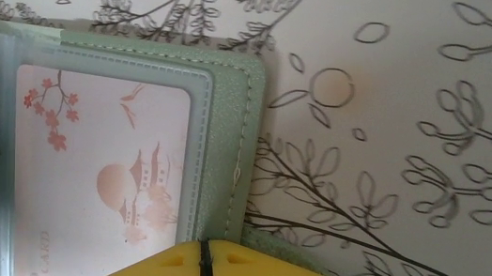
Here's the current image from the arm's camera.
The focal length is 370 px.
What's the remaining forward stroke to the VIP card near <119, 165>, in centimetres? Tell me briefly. About 1.5cm.
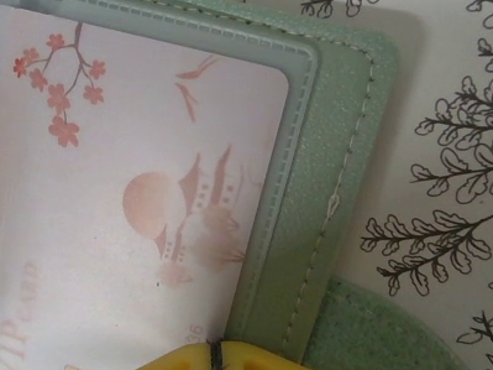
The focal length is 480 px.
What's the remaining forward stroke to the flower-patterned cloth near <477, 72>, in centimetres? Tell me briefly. About 0.6cm.
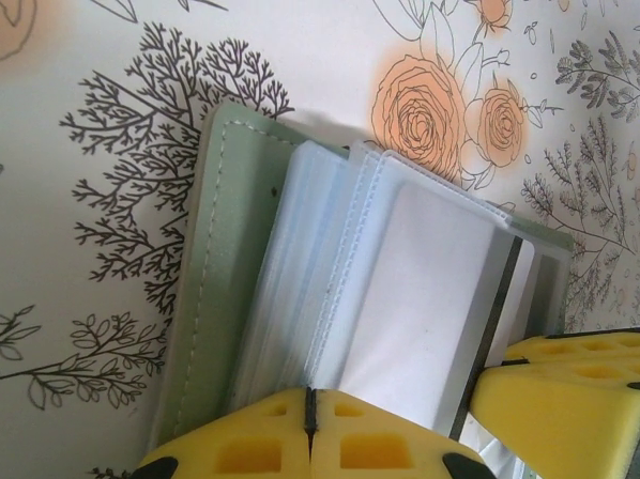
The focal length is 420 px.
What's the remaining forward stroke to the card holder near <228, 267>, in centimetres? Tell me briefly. About 0.6cm.
